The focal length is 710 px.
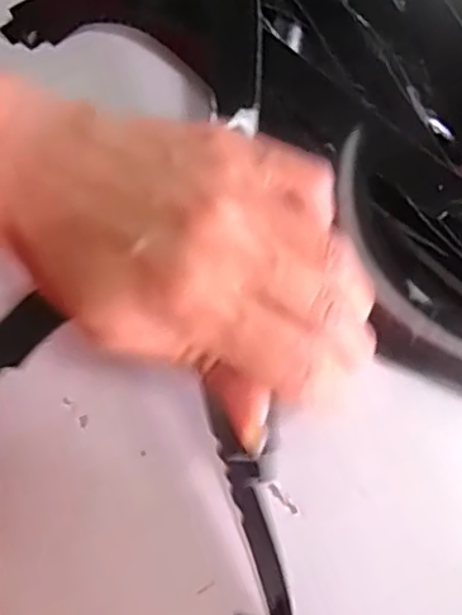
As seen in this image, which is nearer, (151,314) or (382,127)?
(151,314)

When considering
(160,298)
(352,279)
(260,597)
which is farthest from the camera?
(260,597)

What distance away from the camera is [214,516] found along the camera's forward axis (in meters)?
0.257

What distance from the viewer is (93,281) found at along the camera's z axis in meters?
0.209

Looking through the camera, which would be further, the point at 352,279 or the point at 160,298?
the point at 352,279

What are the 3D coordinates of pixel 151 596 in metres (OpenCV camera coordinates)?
(-0.027, 0.096, 0.255)

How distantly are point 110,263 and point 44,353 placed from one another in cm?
8.0

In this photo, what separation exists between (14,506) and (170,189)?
132 millimetres

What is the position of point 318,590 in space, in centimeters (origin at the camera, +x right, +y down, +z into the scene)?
(3.0, 9.4, 25.3)

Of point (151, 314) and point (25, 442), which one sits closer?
point (151, 314)

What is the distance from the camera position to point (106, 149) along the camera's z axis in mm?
216

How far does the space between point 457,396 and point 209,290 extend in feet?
0.374

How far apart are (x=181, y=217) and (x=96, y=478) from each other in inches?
4.37

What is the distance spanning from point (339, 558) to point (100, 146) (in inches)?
6.35

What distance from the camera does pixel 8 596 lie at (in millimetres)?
258

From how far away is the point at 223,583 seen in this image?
0.254m

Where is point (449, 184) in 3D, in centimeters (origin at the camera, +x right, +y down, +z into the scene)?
(8.1, -4.6, 25.7)

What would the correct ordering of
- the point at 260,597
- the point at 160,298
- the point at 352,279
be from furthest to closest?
the point at 260,597 > the point at 352,279 > the point at 160,298

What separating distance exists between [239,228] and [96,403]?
98 mm

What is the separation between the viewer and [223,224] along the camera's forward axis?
20.3cm

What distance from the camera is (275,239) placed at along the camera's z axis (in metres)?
0.212

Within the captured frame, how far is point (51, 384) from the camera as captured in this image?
27.0cm

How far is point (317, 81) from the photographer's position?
0.271 m
